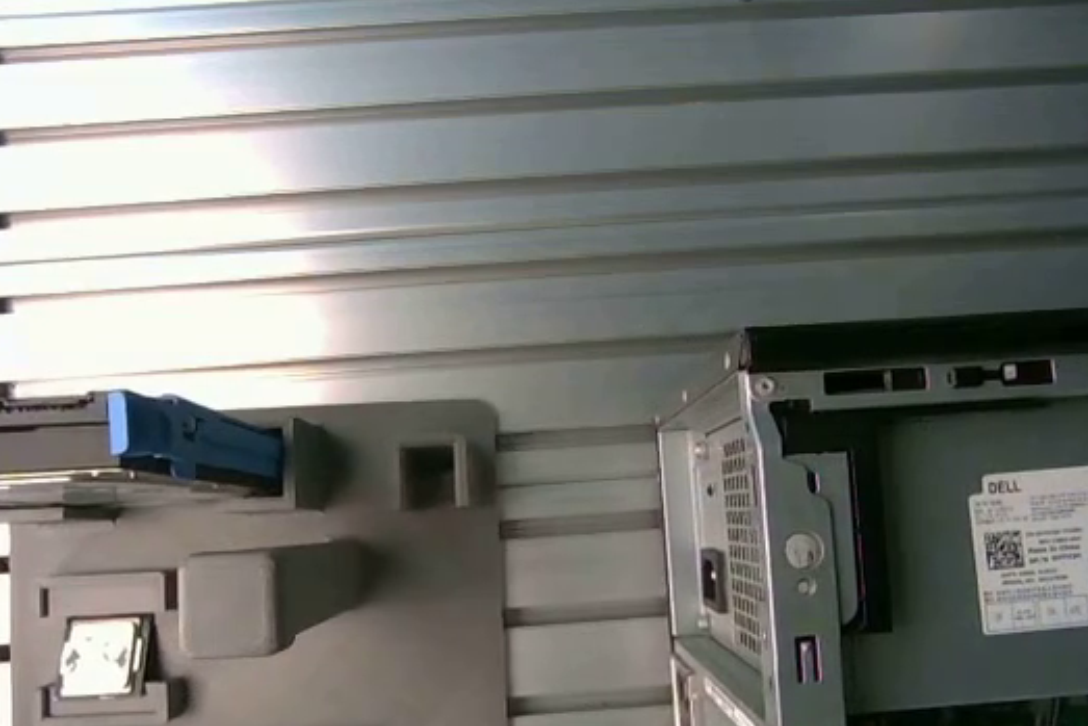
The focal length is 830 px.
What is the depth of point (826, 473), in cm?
20.6
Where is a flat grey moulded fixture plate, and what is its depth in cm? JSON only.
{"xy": [417, 577], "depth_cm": 36.7}
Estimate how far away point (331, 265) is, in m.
0.381
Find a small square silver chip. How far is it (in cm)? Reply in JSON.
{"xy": [105, 660], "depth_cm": 35.2}
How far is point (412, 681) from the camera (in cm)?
36.4
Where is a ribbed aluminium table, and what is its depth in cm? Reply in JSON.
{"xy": [523, 161], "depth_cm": 38.5}
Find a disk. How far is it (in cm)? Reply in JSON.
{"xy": [198, 442], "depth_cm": 25.3}
